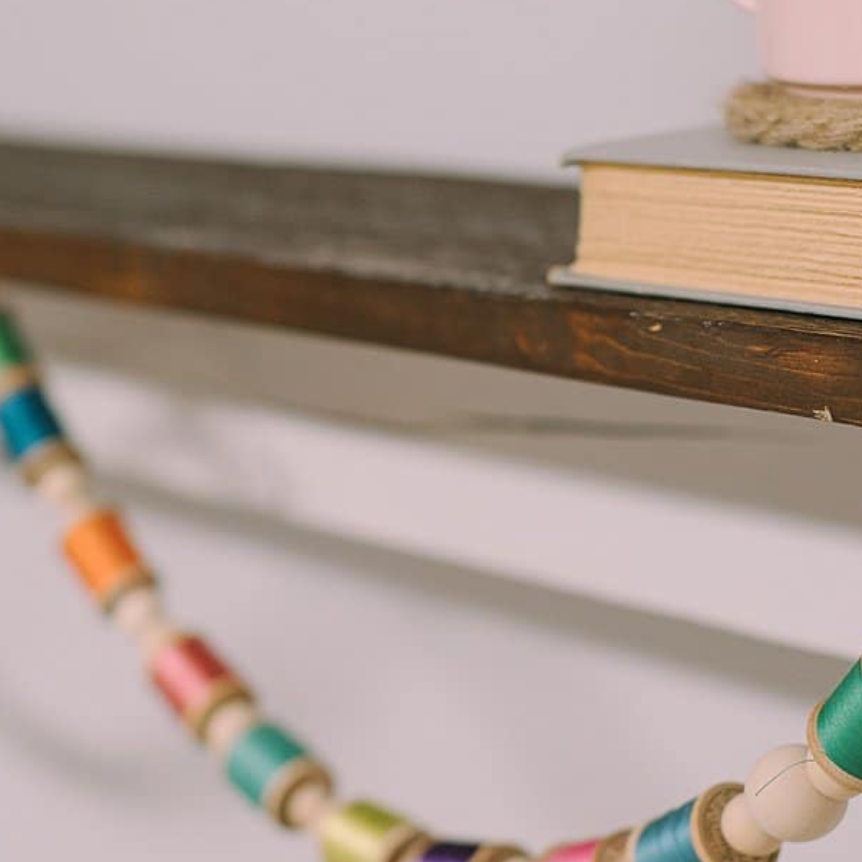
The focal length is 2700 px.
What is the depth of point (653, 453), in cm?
70.6
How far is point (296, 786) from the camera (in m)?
0.68
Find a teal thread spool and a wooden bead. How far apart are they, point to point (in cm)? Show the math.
Teal thread spool: pixel (694, 851), depth ≈ 56.8 cm
Wooden bead: pixel (789, 796), depth ≈ 54.2 cm
Difference across the image ≈ 2.3 cm
Depth difference = 56.8 − 54.2 = 2.6 cm
Total distance = √(difference across the image² + depth difference²) = √(2.3² + 2.6²) = 3.5 cm
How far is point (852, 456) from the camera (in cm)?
65.6
